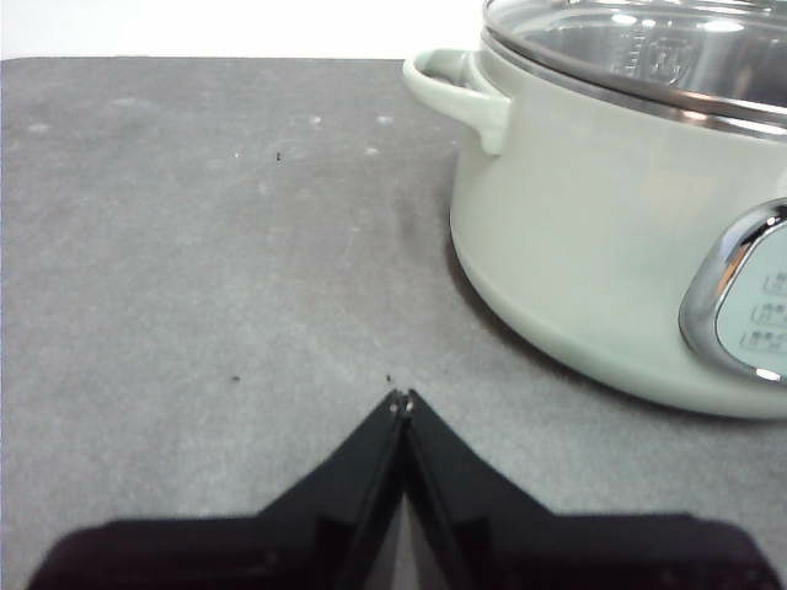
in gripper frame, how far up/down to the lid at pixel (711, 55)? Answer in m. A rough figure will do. 0.09 m up
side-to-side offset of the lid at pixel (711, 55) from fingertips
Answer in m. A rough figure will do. 0.19 m right
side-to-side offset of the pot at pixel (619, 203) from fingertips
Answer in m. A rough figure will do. 0.08 m right
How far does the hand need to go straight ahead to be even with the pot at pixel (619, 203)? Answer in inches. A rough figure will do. approx. 3 in
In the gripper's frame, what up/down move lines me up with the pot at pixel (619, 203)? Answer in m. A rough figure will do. 0.03 m up
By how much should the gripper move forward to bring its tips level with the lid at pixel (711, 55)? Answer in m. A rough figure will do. approx. 0.25 m
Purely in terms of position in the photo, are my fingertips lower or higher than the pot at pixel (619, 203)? lower
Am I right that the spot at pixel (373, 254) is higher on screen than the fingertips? yes
